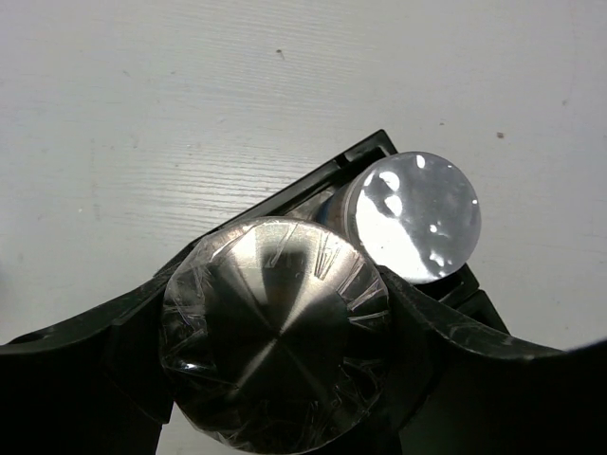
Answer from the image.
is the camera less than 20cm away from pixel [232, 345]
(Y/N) Y
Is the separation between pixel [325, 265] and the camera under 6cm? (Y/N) N
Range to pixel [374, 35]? 31.9cm
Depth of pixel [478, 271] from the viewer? 31.9cm
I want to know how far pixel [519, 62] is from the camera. 33.4cm
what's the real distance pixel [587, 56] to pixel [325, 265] 39.4cm
